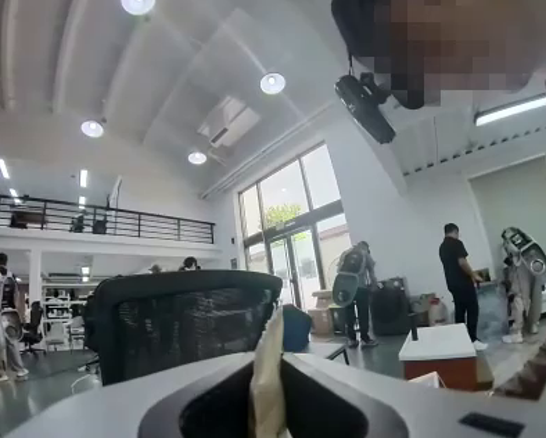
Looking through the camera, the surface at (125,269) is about 214.3 inches away.
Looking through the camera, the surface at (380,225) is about 149.6 inches away.
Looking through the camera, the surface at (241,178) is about 261.8 inches away.
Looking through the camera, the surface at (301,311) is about 71.0 inches away.
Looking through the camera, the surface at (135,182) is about 225.7 inches away.
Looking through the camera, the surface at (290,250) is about 213.1 inches away.
